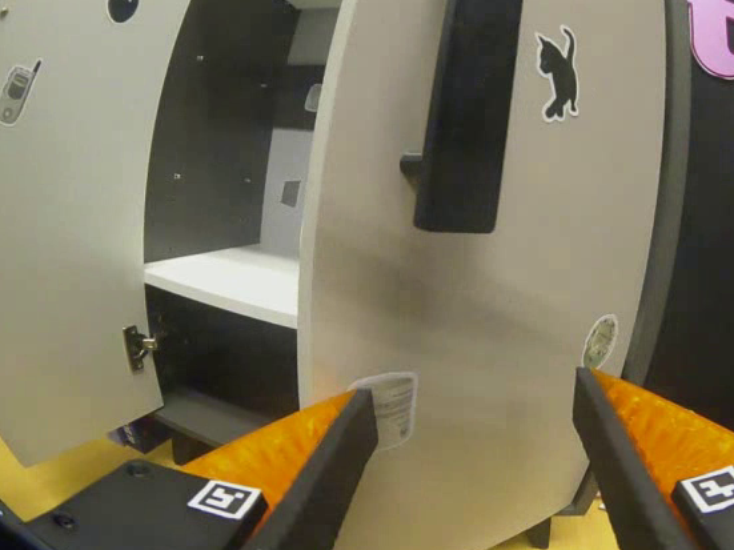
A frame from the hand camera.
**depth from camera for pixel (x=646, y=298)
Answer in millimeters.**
About 299 mm.

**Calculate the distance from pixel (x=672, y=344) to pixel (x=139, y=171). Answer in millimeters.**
About 964 mm.

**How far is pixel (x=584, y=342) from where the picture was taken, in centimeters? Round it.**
About 27 cm.

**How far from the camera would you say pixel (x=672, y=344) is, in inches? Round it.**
About 28 in.

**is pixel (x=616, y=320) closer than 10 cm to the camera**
No.

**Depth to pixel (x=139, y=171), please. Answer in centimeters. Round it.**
About 40 cm.

